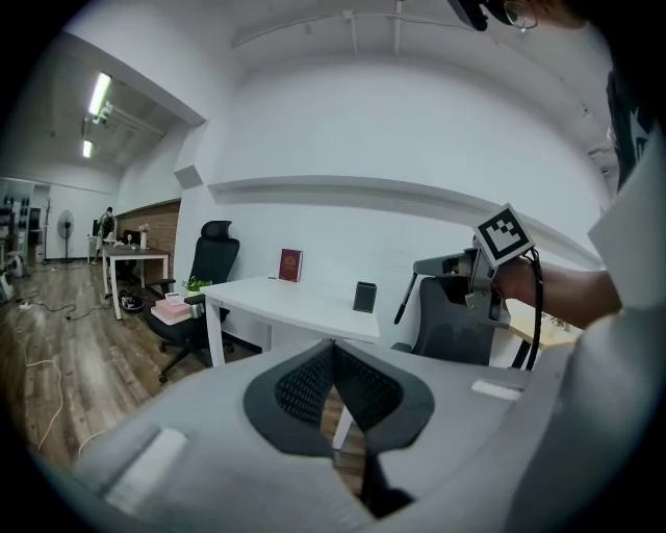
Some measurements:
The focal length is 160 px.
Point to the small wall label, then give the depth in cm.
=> small wall label not visible
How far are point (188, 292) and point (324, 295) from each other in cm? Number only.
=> 102.3
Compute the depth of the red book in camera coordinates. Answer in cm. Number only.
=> 108.1
